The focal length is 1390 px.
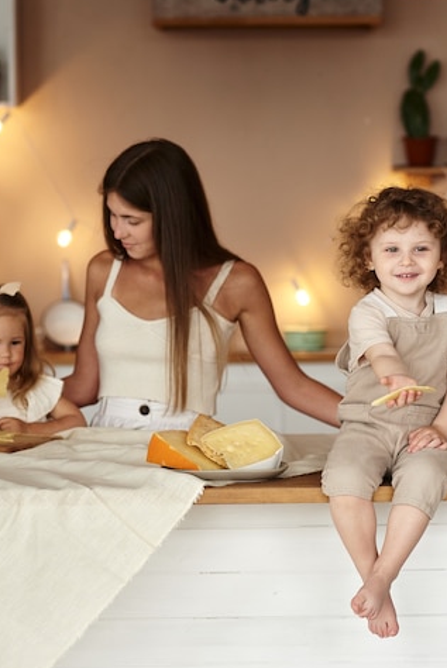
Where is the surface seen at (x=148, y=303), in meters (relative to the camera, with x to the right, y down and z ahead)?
(-0.17, -0.07, 3.10)

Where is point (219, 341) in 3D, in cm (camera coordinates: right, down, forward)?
(-1, 2, 310)

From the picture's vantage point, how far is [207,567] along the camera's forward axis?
7.75ft

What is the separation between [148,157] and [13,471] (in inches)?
33.7

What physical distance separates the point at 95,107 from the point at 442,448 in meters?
3.16

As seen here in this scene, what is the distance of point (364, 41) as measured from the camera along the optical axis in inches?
203

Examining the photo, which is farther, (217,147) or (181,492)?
(217,147)

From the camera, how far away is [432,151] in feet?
16.8

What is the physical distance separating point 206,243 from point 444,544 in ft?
3.20

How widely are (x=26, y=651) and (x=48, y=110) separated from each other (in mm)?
3269

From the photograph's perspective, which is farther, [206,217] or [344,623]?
[206,217]

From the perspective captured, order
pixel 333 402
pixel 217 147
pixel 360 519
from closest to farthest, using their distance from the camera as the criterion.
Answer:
pixel 360 519 < pixel 333 402 < pixel 217 147

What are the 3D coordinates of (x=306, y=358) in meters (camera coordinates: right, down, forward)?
(0.29, 0.09, 4.84)

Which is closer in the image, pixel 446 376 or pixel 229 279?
pixel 446 376

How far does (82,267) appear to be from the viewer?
17.2 feet

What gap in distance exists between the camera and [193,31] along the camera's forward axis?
5.13 metres

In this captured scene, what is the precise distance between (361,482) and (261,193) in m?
3.09

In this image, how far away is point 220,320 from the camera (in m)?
3.09

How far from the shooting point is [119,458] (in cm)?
250

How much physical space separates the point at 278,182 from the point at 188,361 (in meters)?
2.27

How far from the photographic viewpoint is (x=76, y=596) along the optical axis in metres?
2.23

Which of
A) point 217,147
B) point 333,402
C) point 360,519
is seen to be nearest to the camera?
point 360,519

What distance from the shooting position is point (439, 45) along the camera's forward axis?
17.0ft
